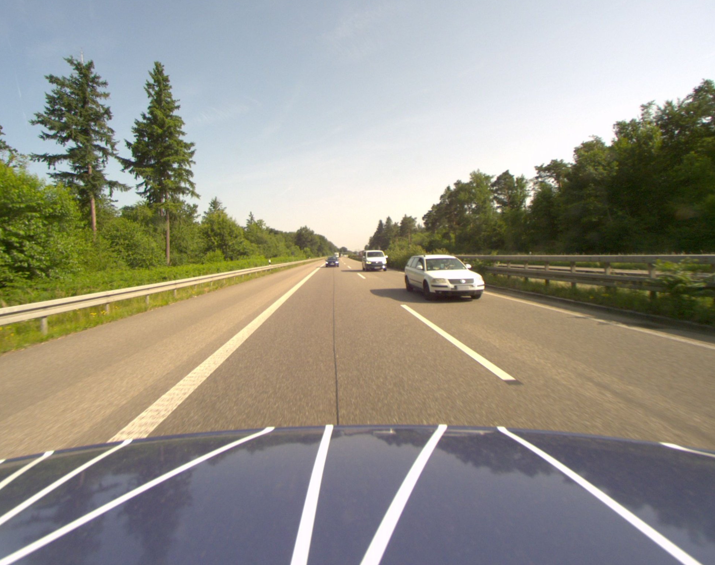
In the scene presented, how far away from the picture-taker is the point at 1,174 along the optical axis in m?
8.73

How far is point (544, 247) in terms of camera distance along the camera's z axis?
6087 centimetres

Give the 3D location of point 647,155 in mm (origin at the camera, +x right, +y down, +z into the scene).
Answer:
(31020, -13841, 38187)

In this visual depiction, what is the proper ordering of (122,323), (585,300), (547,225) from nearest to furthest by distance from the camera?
(122,323), (585,300), (547,225)

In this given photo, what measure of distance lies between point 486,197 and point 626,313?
257 feet

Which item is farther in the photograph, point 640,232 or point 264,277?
point 640,232

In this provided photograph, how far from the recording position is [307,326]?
799 centimetres

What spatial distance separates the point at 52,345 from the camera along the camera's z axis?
639 cm

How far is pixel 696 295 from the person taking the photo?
6950mm

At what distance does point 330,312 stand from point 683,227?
1494 inches

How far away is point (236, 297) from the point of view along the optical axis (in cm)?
1368

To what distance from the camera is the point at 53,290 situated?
355 inches

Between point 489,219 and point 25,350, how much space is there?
81178 mm

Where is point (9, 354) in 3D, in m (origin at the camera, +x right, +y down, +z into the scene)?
(-6.30, 1.30, 5.63)

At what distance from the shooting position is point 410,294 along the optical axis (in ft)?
45.4

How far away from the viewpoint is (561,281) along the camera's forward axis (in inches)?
453

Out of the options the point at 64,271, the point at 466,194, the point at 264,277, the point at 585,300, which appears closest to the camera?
the point at 585,300

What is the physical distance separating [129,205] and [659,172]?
216 feet

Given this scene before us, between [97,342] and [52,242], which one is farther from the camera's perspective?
[52,242]

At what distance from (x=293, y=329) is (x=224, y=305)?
5.06 meters

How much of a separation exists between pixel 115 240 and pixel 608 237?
5544 cm

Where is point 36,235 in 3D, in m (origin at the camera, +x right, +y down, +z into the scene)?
(-9.68, -1.39, 9.19)
